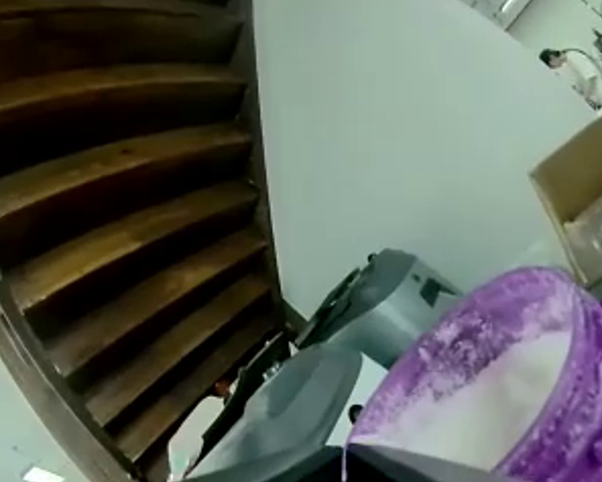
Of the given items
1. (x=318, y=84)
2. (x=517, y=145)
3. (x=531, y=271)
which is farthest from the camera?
(x=318, y=84)

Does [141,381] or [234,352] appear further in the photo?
[234,352]

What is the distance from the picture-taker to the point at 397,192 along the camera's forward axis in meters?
1.321

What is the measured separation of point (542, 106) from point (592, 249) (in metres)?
0.734

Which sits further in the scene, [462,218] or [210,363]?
[210,363]

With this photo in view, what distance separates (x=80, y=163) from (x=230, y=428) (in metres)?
0.977

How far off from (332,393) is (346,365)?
0.293 feet

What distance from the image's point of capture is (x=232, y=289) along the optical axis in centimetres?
171.2

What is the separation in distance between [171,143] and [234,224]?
56.2cm

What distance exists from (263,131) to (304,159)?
273 mm

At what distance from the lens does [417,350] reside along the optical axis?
8.41 inches

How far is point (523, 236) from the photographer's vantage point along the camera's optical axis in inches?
41.86

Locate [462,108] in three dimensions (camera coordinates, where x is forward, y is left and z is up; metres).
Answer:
(1.114, -0.633, 0.556)

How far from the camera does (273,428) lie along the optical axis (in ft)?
1.338

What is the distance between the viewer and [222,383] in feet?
4.812

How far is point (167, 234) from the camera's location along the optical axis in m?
1.226

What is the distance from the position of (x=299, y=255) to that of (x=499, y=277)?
1.578 meters

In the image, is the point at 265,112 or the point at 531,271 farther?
the point at 265,112

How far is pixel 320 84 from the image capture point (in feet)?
4.520

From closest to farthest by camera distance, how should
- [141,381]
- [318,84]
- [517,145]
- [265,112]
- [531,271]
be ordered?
1. [531,271]
2. [517,145]
3. [141,381]
4. [318,84]
5. [265,112]

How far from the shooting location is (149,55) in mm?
1135

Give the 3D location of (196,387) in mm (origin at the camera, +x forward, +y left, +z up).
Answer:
(1460, 565, -743)

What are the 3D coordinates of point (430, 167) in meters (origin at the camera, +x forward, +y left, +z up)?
(1.222, -0.534, 0.321)
